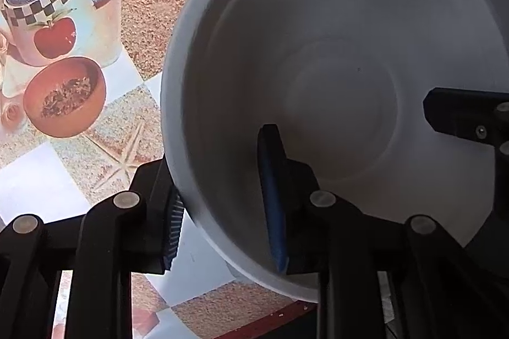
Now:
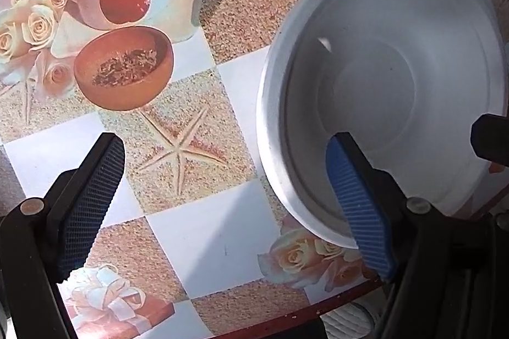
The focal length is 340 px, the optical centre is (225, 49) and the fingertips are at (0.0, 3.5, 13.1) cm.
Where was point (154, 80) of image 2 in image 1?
[91, 105]
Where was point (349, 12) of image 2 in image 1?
[259, 5]
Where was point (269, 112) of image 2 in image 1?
[169, 119]
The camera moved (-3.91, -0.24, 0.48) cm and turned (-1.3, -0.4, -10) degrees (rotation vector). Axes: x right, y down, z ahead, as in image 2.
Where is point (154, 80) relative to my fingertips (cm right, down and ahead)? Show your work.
Same point in image 1: (91, 105)
Lens distortion: too large to triangulate
Depth ~ 16.8 cm
Right of the camera = (x - centre x) * depth / focal length = (154 - 225) * 16.8 / 340 = -3.5 cm
Down from the camera = (y - centre y) * depth / focal length = (80 - 49) * 16.8 / 340 = 1.5 cm
From the fingertips = (right, down, depth) - fingertips = (-3.5, 1.5, 16.8) - (0.0, 3.5, 13.1) = (-3.5, -2.0, 3.7) cm
Would the fingertips close on that exact spot? no
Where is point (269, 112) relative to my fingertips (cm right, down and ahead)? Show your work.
Same point in image 1: (169, 119)
Lens distortion: small
With the camera's turn undone = (169, 119) rotated by (1.3, 0.4, 10) degrees = (161, 100)
Shift in x = 161 - 269 = -108 px
Pixels from centre = 161 - 225 = -64 px
Depth = (focal length * move right - pixels from centre * move ahead) / shift = (340 * (-3.91) - (-64) * 0.48) / (-108) = (-1329.4 - (-30.72)) / (-108) = -1298.68 / (-108) = 12.0 cm
Right of the camera = (x - centre x) * depth / focal length = (269 - 225) * 12.0 / 340 = 1.6 cm
Down from the camera = (y - centre y) * depth / focal length = (112 - 49) * 12.0 / 340 = 2.2 cm
From the fingertips = (right, down, depth) - fingertips = (1.6, 2.2, 12.0) - (0.0, 3.5, 13.1) = (1.6, -1.3, -1.1) cm
Would the fingertips close on that exact spot? maybe
